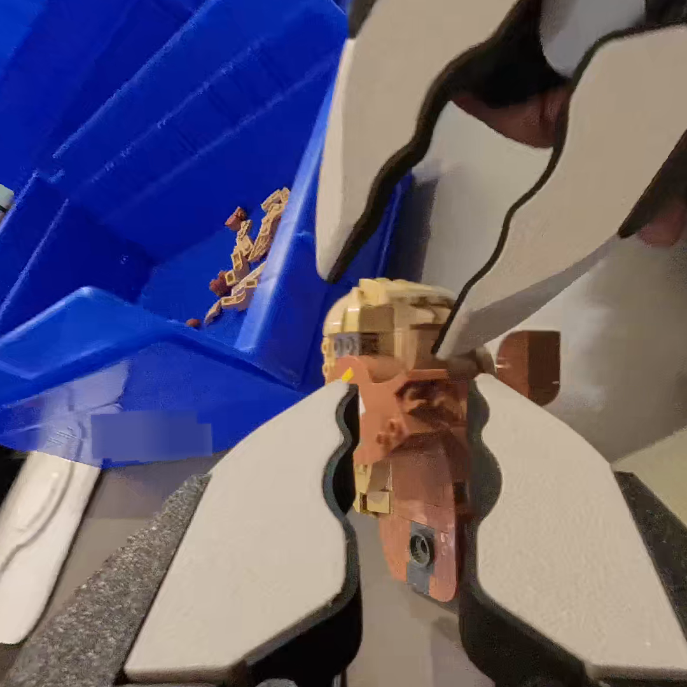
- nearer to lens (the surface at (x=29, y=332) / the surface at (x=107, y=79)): the surface at (x=29, y=332)
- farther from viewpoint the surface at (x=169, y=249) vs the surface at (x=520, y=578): the surface at (x=169, y=249)
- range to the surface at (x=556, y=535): 2.9 inches
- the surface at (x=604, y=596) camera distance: 2.4 inches
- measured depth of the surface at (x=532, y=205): 4.9 inches
